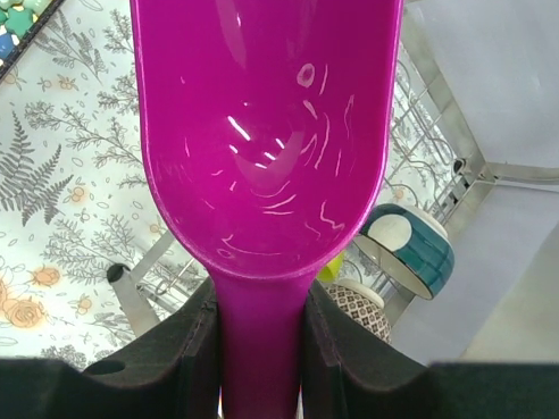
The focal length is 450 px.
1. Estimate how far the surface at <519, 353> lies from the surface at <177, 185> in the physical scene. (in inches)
4.9
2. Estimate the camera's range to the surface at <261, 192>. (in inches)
4.3
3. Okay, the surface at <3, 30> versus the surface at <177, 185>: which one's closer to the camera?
surface at <177, 185>
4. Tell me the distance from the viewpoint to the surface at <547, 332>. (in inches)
5.8
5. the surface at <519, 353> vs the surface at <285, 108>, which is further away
surface at <519, 353>
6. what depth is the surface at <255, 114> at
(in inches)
4.2
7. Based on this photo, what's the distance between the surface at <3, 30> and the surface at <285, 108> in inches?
13.3
